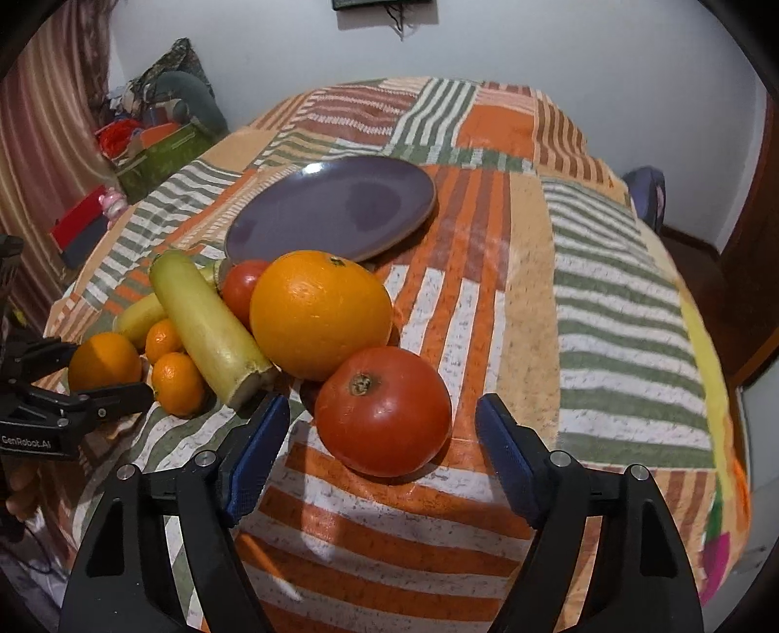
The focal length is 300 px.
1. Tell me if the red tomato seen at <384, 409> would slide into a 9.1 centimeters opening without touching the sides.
Yes.
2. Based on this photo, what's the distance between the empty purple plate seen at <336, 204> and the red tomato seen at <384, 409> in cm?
23.0
